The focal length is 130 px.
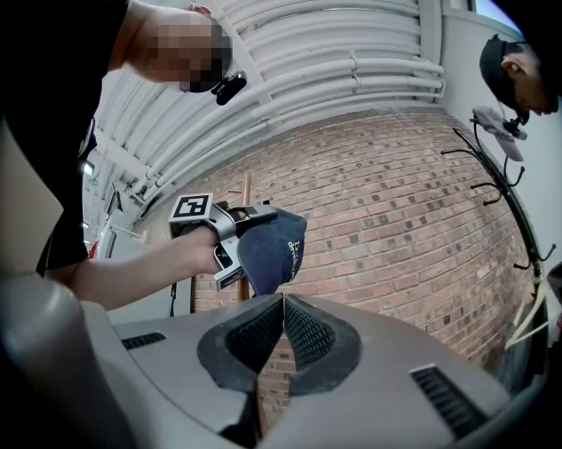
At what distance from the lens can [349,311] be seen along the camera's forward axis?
2.81 inches

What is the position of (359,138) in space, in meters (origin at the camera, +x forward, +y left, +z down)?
(0.785, -0.555, -0.614)

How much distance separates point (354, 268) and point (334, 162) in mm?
630

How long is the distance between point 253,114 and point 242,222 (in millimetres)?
1156

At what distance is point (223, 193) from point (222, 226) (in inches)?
38.11

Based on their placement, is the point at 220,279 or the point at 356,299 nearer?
the point at 220,279

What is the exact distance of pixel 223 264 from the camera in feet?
0.58

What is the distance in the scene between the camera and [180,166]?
1168mm

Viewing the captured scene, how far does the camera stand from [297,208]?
724 mm

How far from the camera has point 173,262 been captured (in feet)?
0.48

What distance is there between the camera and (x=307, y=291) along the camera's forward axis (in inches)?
21.42

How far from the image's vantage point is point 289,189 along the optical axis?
801 millimetres

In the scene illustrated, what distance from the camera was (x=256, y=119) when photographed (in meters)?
0.96

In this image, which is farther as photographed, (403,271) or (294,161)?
(294,161)

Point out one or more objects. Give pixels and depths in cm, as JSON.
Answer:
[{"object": "cap", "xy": [273, 250], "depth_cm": 20.2}]

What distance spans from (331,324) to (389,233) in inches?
25.32

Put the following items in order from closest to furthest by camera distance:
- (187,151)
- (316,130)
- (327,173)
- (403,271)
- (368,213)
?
(403,271), (368,213), (327,173), (316,130), (187,151)

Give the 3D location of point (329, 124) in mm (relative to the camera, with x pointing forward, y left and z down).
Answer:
(960, -415, -857)
